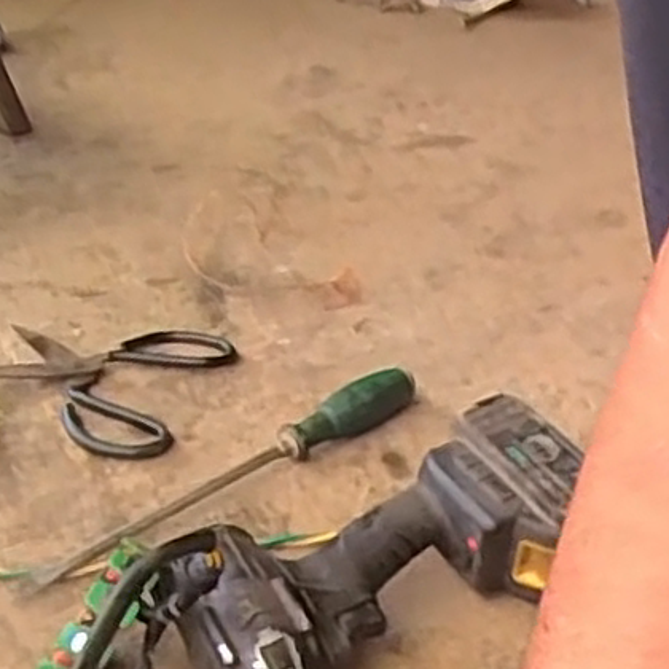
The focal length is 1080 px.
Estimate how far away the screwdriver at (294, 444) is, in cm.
71.0
